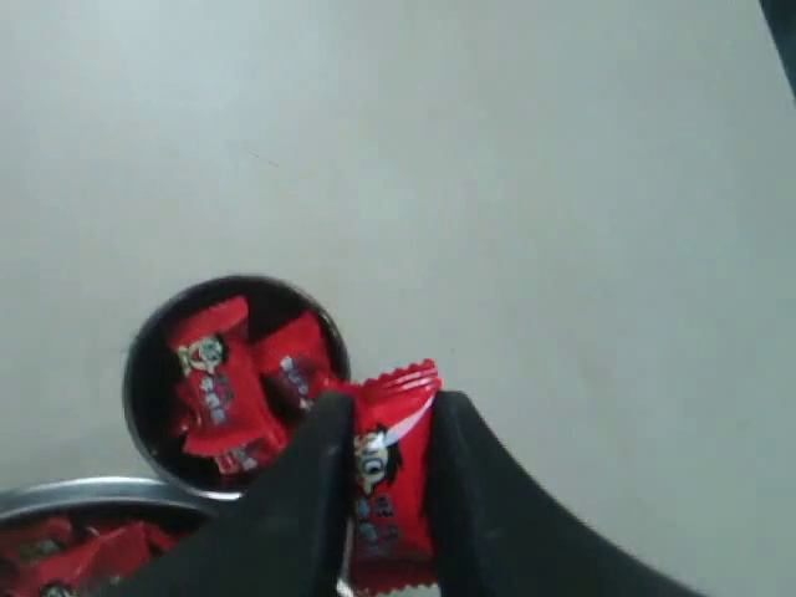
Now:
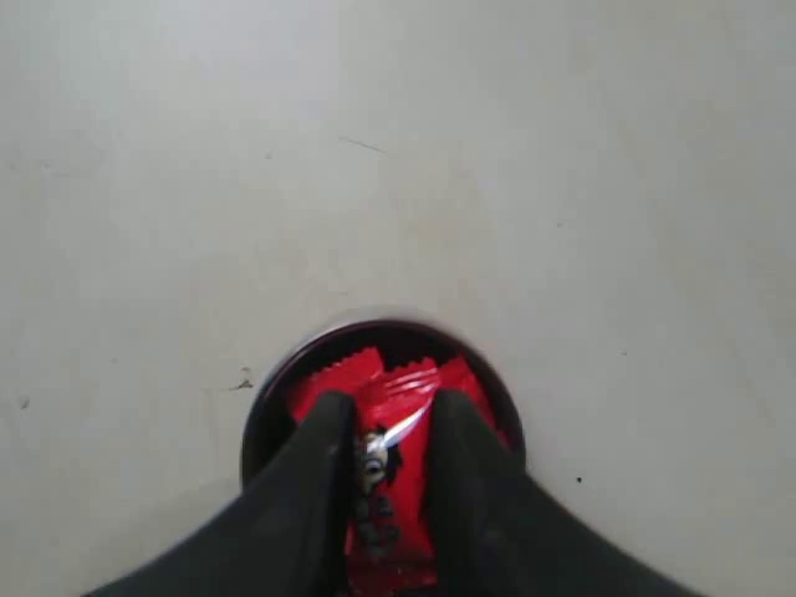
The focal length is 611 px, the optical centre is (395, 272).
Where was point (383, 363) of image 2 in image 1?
[249, 310]
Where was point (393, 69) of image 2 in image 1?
[292, 102]
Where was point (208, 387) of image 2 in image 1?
[95, 344]
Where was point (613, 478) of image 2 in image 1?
hidden
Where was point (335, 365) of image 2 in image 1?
[210, 308]
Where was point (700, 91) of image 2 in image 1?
[527, 156]
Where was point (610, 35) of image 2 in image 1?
[464, 104]
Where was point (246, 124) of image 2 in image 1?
[161, 128]
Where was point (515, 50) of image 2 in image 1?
[391, 103]
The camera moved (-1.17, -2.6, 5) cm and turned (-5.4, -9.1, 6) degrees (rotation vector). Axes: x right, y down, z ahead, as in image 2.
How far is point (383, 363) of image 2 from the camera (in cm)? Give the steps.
Match in image 1: (249, 310)
Lens distortion: small
With the camera's turn undone = (249, 310) rotated by (5.4, 9.1, -6) degrees = (350, 262)
Shift in y = 262 - 363 = -101 px
Pixels from centre = 262 - 272 = -10 px
Depth = (focal length * move down - pixels from centre * move ahead) / shift = (611 * (-2.6) - (-10) * 5) / (-101) = (-1588.6 - (-50)) / (-101) = -1538.6 / (-101) = 15.2 cm
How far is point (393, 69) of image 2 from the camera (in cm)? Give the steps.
Match in image 1: (292, 102)
Lens distortion: small
With the camera's turn undone = (292, 102) rotated by (5.4, 9.1, -6) degrees = (368, 48)
Shift in x = 368 - 393 = -25 px
Pixels from centre = 368 - 395 = -27 px
Depth = (focal length * move right - pixels from centre * move ahead) / shift = (611 * (-1.17) - (-27) * 5) / (-25) = (-714.87 - (-135)) / (-25) = -579.87 / (-25) = 23.2 cm
